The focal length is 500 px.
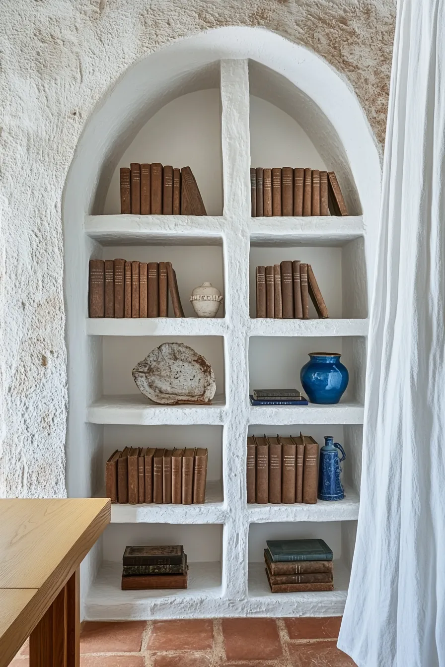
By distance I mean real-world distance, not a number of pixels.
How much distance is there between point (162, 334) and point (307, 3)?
155cm

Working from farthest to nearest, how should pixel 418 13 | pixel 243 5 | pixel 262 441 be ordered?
pixel 262 441 > pixel 243 5 > pixel 418 13

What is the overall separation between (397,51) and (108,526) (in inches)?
95.4

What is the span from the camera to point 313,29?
2090 millimetres

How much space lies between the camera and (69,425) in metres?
2.13

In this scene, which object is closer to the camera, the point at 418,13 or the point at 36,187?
the point at 418,13

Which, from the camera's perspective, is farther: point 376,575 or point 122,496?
point 122,496

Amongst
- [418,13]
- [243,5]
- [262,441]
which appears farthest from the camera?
[262,441]

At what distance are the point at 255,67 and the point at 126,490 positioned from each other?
2.08m

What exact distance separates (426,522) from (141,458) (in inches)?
49.5

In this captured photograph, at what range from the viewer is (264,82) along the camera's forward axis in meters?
2.46

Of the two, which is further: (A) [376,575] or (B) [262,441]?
(B) [262,441]

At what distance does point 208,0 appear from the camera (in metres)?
2.06

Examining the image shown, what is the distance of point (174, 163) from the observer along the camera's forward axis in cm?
262

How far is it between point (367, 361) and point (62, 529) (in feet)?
3.91

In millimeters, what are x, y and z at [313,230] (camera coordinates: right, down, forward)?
(419, -478, 2287)

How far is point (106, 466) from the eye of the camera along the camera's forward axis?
2.25 m

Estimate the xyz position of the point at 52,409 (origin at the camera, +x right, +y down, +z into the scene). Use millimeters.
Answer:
(-725, 325, 2109)

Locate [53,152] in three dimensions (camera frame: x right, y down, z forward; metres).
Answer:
(-0.71, -0.76, 2.08)

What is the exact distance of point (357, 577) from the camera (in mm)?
1791

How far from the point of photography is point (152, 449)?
2449 millimetres

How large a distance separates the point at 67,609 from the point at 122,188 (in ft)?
5.82

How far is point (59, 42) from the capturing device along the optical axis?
81.8 inches
